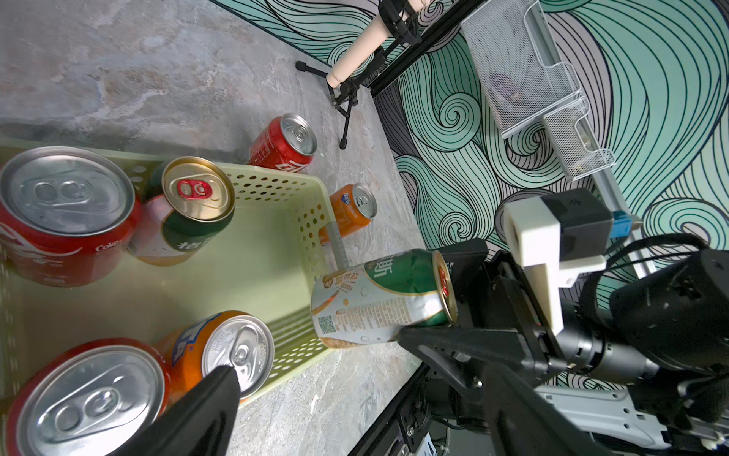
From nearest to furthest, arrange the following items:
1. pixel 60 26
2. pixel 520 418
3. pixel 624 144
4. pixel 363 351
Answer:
pixel 520 418
pixel 60 26
pixel 363 351
pixel 624 144

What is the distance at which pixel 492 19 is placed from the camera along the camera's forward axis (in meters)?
0.570

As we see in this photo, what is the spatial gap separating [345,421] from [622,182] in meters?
0.694

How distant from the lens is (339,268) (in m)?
0.351

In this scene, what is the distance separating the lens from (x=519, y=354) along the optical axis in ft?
0.555

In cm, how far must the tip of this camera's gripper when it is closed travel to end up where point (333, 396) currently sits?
32.2

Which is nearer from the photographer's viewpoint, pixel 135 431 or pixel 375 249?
pixel 135 431

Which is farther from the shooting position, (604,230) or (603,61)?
(603,61)

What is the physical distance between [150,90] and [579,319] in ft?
1.663

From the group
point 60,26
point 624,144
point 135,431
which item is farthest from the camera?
point 624,144

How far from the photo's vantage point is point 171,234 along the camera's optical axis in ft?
0.661

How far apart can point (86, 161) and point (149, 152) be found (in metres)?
0.159

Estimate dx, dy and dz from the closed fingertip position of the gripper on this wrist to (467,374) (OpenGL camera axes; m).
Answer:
(0.081, -0.050, -0.098)

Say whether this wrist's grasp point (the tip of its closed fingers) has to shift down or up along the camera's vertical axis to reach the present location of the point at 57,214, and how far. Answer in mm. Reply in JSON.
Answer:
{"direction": "up", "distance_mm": 60}

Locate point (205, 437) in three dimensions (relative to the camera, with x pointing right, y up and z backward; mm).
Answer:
(-47, -59, -78)

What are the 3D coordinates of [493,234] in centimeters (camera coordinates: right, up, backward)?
(36.7, -0.4, -69.9)

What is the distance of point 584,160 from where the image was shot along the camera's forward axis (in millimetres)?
498

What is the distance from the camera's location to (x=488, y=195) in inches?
27.38

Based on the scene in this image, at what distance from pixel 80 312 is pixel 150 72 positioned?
275 mm

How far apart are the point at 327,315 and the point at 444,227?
2.067 feet

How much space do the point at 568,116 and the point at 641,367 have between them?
18.94 inches

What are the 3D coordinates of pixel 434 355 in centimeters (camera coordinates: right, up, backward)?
(5.7, -8.8, -19.4)

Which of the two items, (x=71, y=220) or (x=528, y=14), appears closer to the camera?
(x=71, y=220)

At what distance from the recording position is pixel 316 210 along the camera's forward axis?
14.57 inches

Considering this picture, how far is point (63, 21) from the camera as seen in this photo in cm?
27.1

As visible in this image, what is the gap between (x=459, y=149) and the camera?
72.4 centimetres

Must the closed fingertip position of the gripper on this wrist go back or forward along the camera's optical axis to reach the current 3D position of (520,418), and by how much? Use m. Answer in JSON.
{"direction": "back", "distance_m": 0.021}
